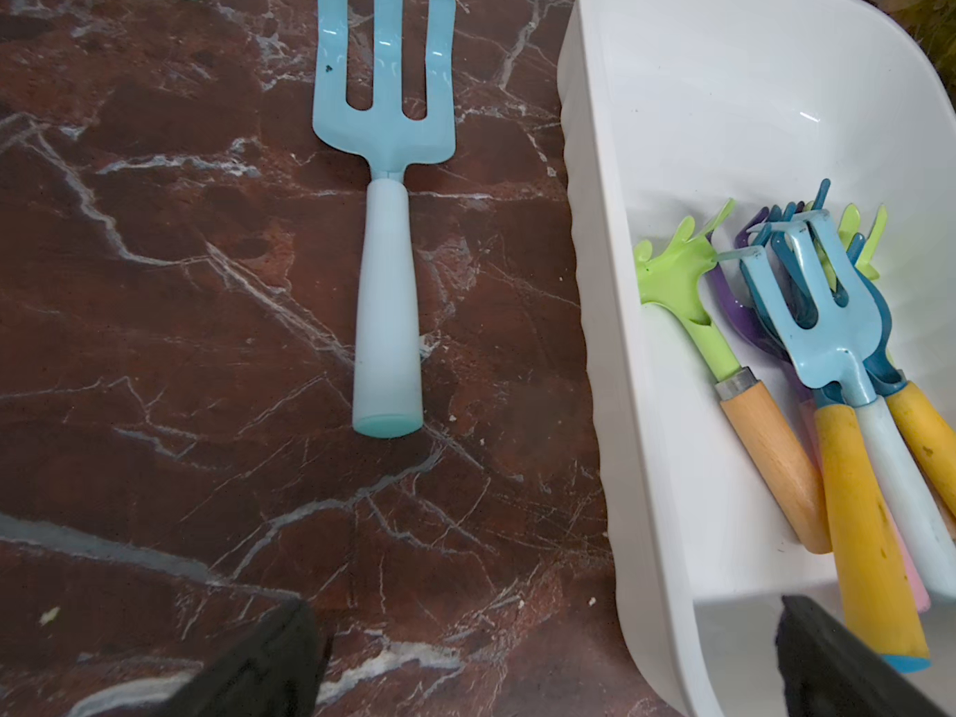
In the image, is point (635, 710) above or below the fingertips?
below
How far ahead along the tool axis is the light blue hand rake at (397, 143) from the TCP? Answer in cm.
17.6
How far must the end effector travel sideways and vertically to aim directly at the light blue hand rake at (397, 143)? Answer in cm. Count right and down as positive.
(-6.9, -7.4)
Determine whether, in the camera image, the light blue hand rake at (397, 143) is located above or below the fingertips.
above
